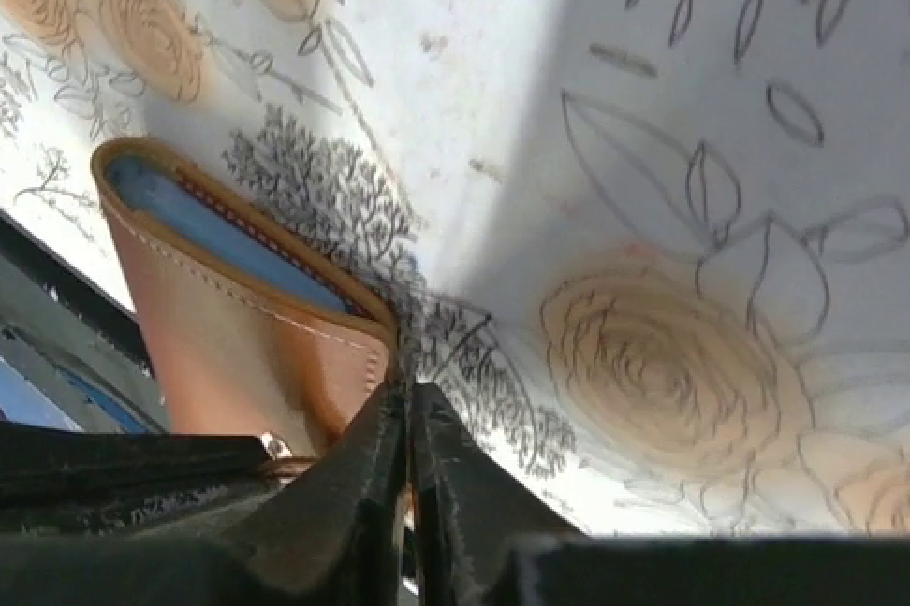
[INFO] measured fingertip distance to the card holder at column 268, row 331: 0.030 m
